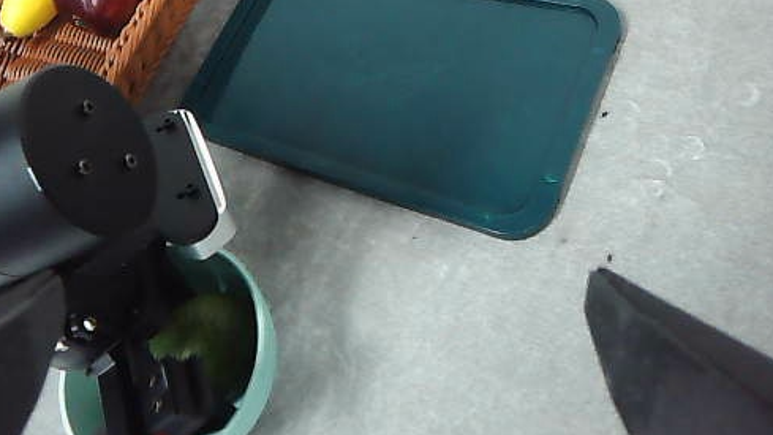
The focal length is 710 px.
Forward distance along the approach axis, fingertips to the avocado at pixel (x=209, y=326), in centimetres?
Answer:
roughly 19 centimetres
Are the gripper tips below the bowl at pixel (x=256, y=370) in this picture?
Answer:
no
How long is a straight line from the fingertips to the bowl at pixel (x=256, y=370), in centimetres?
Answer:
roughly 23 centimetres
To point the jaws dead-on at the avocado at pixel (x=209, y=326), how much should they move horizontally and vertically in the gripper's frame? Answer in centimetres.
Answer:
left: 6 centimetres, then down: 15 centimetres
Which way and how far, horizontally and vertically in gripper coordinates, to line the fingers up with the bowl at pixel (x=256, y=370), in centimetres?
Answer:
left: 3 centimetres, then down: 16 centimetres
